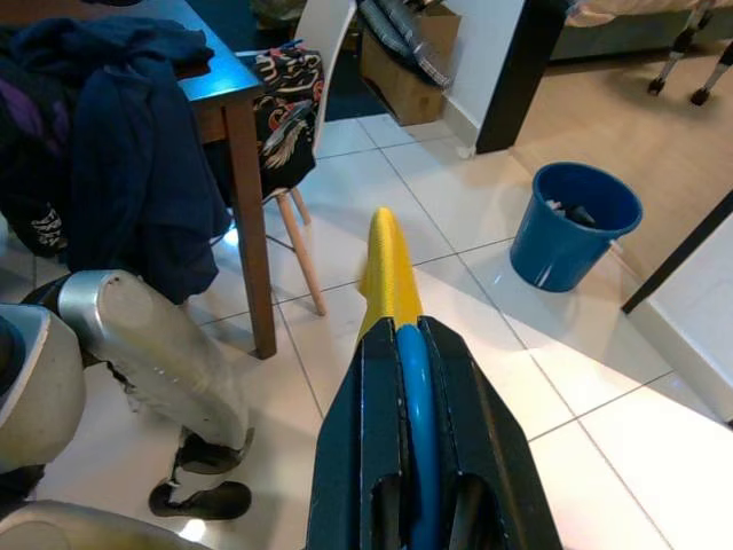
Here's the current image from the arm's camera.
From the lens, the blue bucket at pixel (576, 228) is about 1127 mm away.
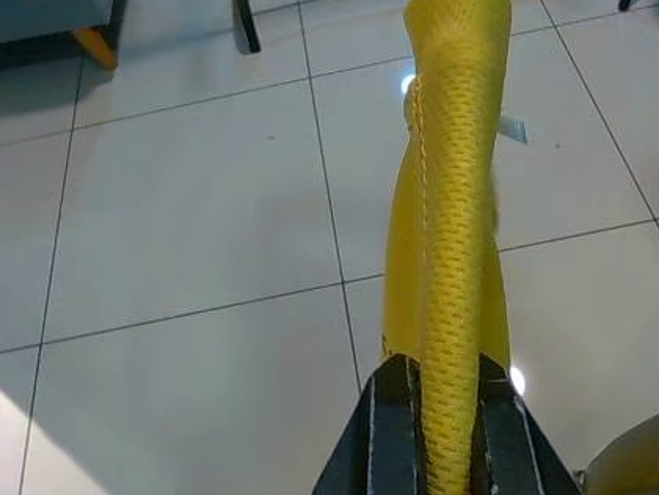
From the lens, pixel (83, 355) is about 1108 mm away.
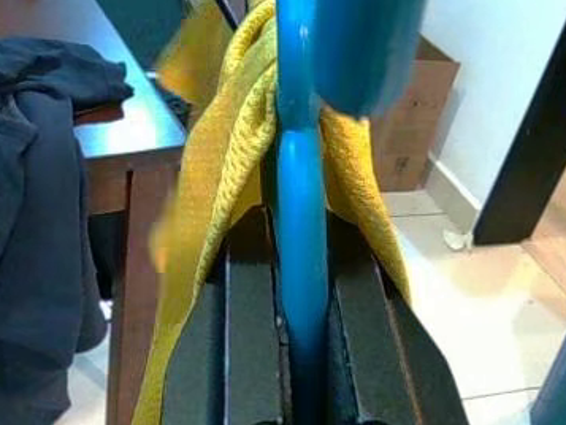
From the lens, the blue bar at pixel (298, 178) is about 82 mm away.
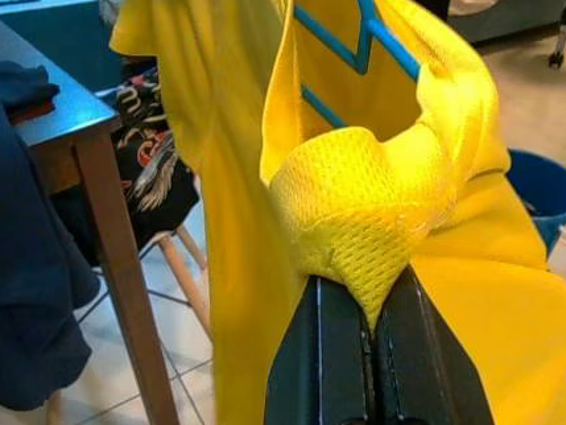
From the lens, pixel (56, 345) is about 643 mm away.
